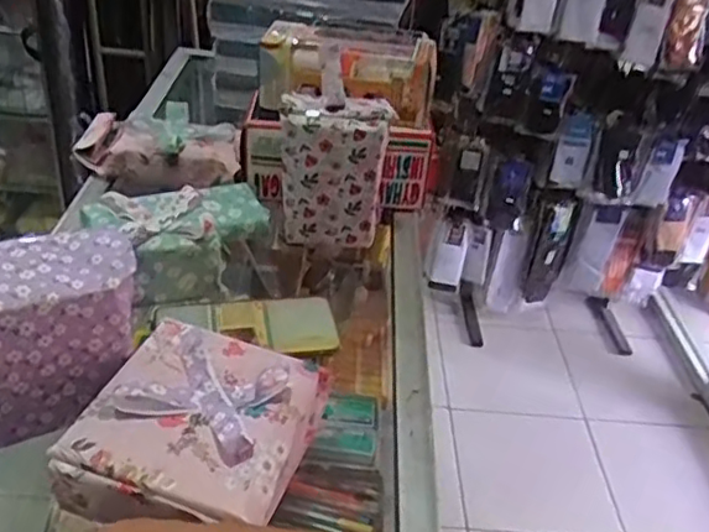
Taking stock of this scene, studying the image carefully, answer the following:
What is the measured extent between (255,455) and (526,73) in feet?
5.588

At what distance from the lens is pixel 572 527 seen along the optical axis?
2.087 metres

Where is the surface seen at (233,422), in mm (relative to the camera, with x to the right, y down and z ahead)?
(-79, 101, 467)

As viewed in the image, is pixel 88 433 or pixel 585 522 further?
pixel 585 522

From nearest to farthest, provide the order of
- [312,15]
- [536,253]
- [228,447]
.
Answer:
[228,447], [312,15], [536,253]

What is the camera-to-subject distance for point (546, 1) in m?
1.783

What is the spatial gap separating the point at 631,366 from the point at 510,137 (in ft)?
2.789

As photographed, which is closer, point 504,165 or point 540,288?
point 504,165

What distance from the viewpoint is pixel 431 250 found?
2.227 meters

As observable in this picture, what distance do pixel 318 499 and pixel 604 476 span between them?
1533 mm

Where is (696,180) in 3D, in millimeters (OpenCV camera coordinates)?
(955, -241, 2028)

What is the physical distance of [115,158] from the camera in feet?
2.654

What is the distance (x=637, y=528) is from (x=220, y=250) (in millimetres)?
1834

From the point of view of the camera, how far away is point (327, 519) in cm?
72.2

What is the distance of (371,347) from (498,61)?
127.6cm

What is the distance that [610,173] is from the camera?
2.042 metres

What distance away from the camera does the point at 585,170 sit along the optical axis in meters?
2.052

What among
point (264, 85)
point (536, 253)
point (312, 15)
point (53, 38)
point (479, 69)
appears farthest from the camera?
point (536, 253)

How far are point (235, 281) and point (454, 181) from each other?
117.5 centimetres

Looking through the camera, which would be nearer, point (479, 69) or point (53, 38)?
point (53, 38)

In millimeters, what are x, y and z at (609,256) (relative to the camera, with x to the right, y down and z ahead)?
(772, -28, 2195)

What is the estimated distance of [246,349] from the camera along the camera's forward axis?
0.535 m

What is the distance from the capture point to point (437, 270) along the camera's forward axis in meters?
2.264
